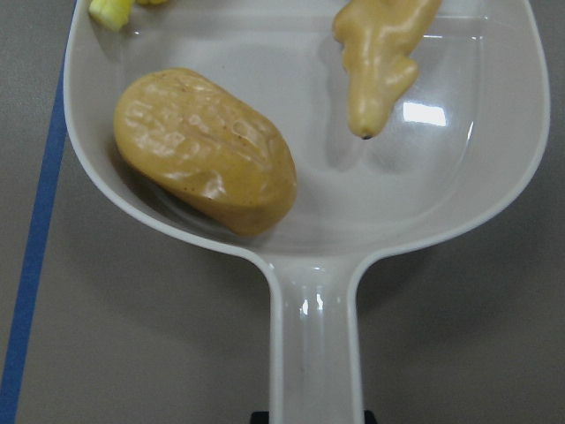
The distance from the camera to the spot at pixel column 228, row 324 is 20.7 centimeters.
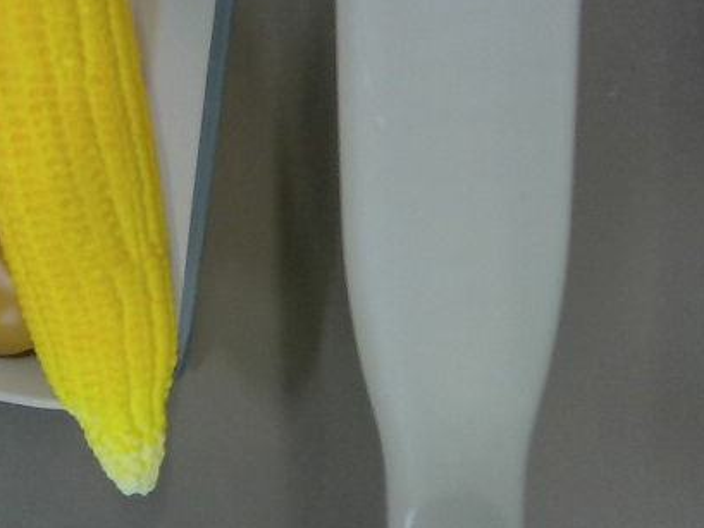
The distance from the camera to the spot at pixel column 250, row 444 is 28.0 centimeters.
